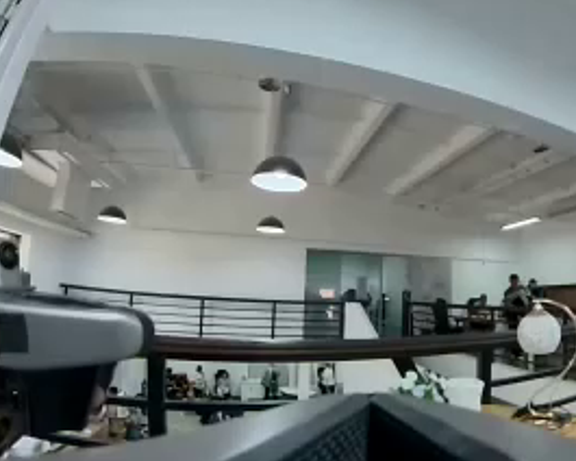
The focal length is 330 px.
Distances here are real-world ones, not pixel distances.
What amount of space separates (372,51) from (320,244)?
517.7 centimetres

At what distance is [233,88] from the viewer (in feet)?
12.94

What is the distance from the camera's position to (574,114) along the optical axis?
4.709 feet

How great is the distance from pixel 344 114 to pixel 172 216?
3.90 m

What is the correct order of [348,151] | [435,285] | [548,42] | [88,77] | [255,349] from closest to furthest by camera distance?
1. [255,349]
2. [548,42]
3. [88,77]
4. [348,151]
5. [435,285]

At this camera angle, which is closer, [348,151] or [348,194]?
[348,151]

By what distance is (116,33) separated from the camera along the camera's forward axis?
124.3 centimetres

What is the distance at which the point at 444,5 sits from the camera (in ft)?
4.81

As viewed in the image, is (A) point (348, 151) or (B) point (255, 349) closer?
(B) point (255, 349)

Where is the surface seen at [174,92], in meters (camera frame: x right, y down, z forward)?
(-1.485, -1.736, 4.080)

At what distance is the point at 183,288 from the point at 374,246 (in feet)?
12.52

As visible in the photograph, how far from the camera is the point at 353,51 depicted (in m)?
1.32

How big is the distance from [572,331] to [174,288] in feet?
20.64

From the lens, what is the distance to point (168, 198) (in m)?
6.54

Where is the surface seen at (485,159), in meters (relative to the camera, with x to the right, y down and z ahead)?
(3.182, -1.201, 4.640)

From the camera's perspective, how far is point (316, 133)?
505.4 cm

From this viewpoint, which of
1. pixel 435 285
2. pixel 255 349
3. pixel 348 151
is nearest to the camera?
pixel 255 349

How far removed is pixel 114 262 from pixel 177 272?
4.365 ft

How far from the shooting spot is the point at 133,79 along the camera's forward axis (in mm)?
3737

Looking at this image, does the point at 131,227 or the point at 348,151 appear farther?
the point at 131,227

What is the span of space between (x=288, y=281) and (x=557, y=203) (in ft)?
18.29

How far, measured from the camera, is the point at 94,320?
154 mm

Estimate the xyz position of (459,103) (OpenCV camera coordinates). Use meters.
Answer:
(0.828, -0.650, 1.418)
